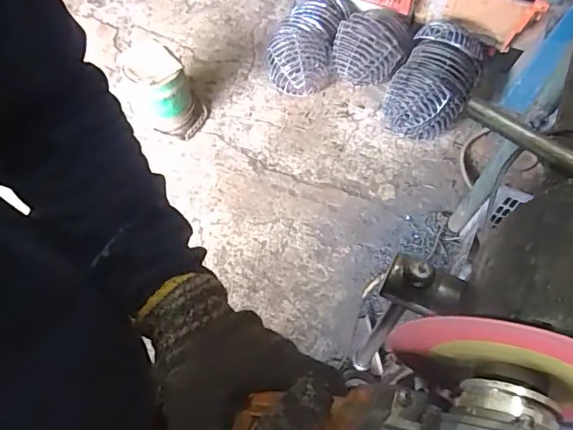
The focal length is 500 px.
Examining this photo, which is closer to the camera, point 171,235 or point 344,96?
point 171,235

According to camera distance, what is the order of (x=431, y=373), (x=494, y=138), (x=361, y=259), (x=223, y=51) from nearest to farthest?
1. (x=431, y=373)
2. (x=361, y=259)
3. (x=494, y=138)
4. (x=223, y=51)

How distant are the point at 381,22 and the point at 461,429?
1.66m

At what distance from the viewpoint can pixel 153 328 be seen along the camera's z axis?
35.0 cm

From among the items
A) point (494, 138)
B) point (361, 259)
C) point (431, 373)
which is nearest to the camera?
point (431, 373)

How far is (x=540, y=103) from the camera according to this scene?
927mm

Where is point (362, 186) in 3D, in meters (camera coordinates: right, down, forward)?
(0.240, -0.090, 1.541)

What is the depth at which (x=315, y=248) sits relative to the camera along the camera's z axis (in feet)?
4.71

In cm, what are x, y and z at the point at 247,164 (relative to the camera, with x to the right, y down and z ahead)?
(-12.3, -16.0, 158.3)

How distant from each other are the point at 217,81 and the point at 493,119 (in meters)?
1.35

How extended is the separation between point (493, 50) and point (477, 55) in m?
0.16

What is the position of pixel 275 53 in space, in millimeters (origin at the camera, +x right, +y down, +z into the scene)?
(-35, -560, 1725)

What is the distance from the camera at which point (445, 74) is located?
63.21 inches

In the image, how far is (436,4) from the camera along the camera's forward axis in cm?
173.0

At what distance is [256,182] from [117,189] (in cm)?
119.2

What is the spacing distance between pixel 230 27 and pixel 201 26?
106 mm

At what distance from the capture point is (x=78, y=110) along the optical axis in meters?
0.33

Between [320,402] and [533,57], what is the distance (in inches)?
66.40

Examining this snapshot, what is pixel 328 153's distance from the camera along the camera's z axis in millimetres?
1610

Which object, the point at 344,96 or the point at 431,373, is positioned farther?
the point at 344,96

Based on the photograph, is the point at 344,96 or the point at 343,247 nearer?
the point at 343,247

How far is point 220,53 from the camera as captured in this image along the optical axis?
1.78 m

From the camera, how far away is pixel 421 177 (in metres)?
1.55
